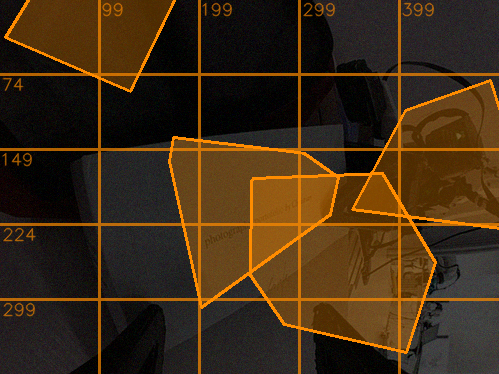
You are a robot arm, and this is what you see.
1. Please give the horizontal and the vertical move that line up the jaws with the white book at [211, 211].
1.4 cm left, 2.7 cm up
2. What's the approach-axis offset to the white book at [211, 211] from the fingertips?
about 3.5 cm
